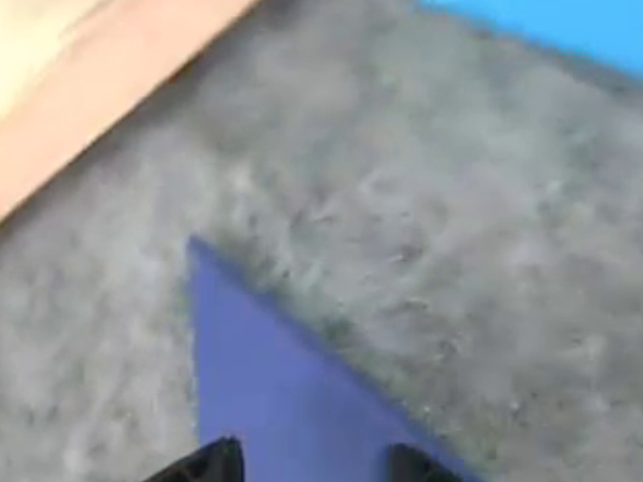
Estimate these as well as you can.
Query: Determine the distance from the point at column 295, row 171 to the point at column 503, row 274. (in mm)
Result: ~36 mm
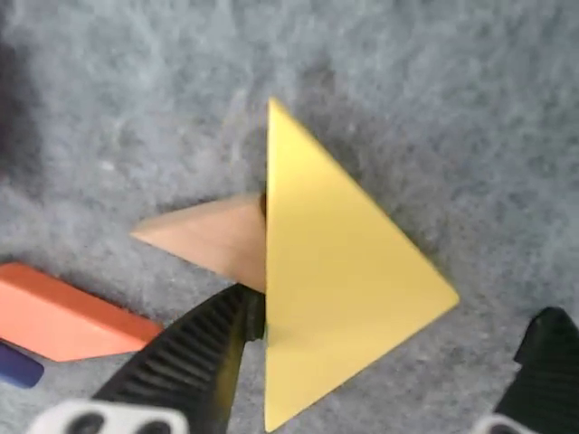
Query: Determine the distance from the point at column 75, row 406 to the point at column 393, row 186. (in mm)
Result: ~79 mm
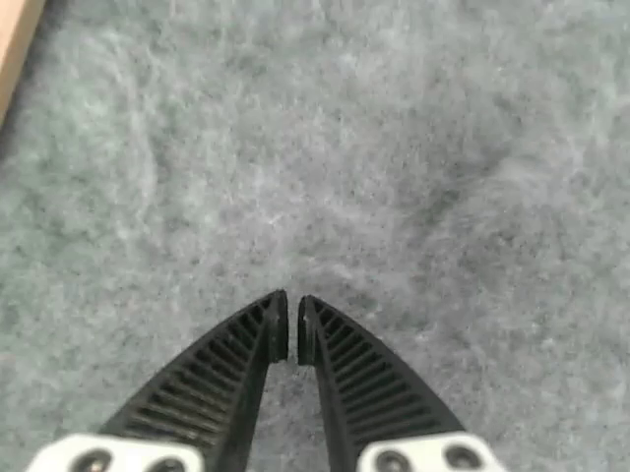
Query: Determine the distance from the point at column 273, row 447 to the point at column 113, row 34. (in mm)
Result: ~127 mm
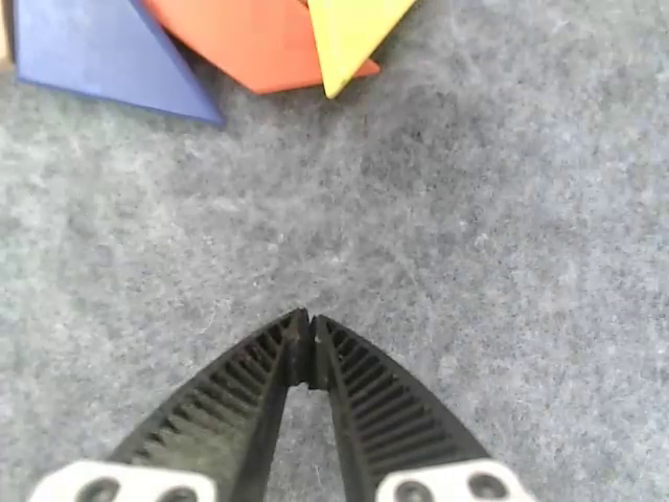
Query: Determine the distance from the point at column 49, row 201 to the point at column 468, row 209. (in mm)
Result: ~119 mm
